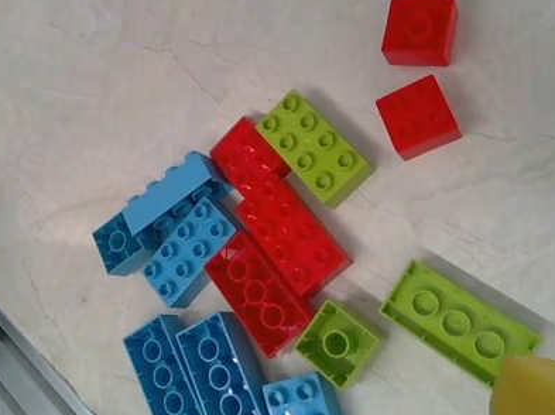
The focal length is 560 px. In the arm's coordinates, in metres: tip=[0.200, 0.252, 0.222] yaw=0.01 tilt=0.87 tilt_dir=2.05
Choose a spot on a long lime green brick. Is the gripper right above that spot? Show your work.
Long lime green brick: pixel (455, 322)
Where the gripper would land: (418, 359)
Error right in the picture ≈ 0.019 m
Error up in the picture ≈ 0.017 m
Picture right, in the arm's axes = (cos(yaw), sin(yaw)) = (cos(0.01), sin(0.01)) = (1.000, 0.010)
Picture up, in the arm's axes = (-sin(yaw), cos(yaw)) = (-0.010, 1.000)
Move = error right * picture right + error up * picture up = 0.019 * (1.000, 0.010) + 0.017 * (-0.010, 1.000) = (0.019, 0.017) m
Target = tip + move = (0.200, 0.252) + (0.019, 0.017) = (0.219, 0.269) m
Distance to move = sqrt(0.019^2 + 0.017^2) = 0.025 m
Lined up (within 0.02 m)? 0.025 >= 0.02, so no
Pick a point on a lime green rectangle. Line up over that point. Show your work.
Lime green rectangle: pixel (339, 343)
Where the gripper would land: (418, 359)
Error right in the picture ≈ -0.036 m
Error up in the picture ≈ 0.008 m
Picture right, in the arm's axes = (cos(yaw), sin(yaw)) = (cos(0.01), sin(0.01)) = (1.000, 0.010)
Picture up, in the arm's axes = (-sin(yaw), cos(yaw)) = (-0.010, 1.000)
Move = error right * picture right + error up * picture up = -0.036 * (1.000, 0.010) + 0.008 * (-0.010, 1.000) = (-0.036, 0.008) m
Target = tip + move = (0.200, 0.252) + (-0.036, 0.008) = (0.164, 0.260) m
Distance to move = sqrt((-0.036)^2 + 0.008^2) = 0.037 m
Lined up before moving (within 0.02 m)? 0.037 >= 0.02, so no
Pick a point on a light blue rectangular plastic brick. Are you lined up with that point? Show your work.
Light blue rectangular plastic brick: pixel (222, 367)
Where the gripper would land: (418, 359)
Error right in the picture ≈ -0.099 m
Error up in the picture ≈ -0.004 m
Picture right, in the arm's axes = (cos(yaw), sin(yaw)) = (cos(0.01), sin(0.01)) = (1.000, 0.010)
Picture up, in the arm's axes = (-sin(yaw), cos(yaw)) = (-0.010, 1.000)
Move = error right * picture right + error up * picture up = -0.099 * (1.000, 0.010) + (-0.004) * (-0.010, 1.000) = (-0.099, -0.005) m
Target = tip + move = (0.200, 0.252) + (-0.099, -0.005) = (0.101, 0.247) m
Distance to move = sqrt((-0.099)^2 + (-0.005)^2) = 0.099 m
Lined up (within 0.02 m)? 0.099 >= 0.02, so no
